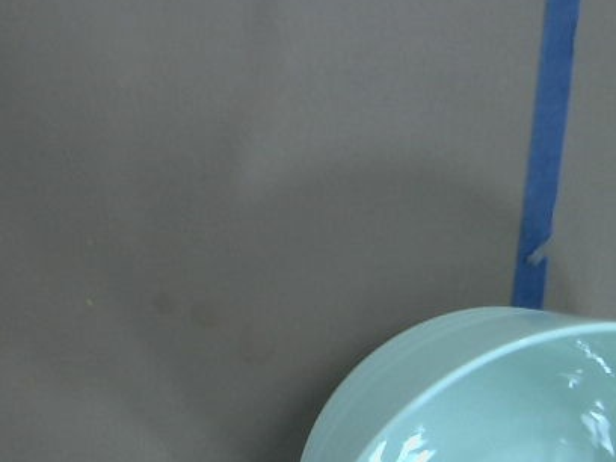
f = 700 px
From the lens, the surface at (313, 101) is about 180 mm away.
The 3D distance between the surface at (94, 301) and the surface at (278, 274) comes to 49 mm.
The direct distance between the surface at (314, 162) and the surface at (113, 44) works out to 58 mm.
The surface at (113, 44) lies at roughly 167 mm from the camera.
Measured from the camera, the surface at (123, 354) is 184 mm away.
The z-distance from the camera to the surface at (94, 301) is 179 mm.
